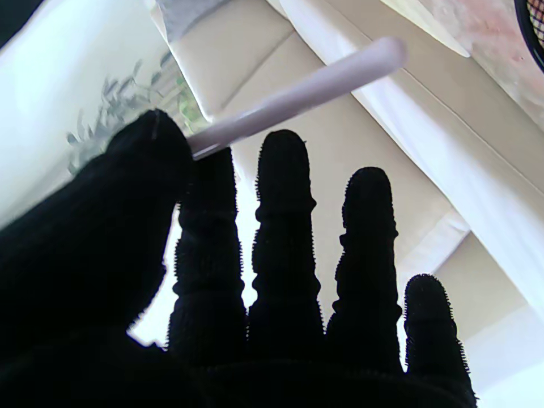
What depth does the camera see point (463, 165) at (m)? Measured from the camera, point (463, 165) is 0.380 m away.
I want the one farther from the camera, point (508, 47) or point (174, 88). Looking at point (508, 47) and point (174, 88), the one further back is point (174, 88).
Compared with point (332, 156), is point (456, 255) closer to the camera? yes
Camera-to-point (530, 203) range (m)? The distance from the camera to point (530, 203) is 0.348 m.
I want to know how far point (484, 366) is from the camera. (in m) The range from the camera to point (484, 366) is 0.320 m.
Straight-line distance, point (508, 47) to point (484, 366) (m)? Point (508, 47) and point (484, 366) are 0.348 m apart.
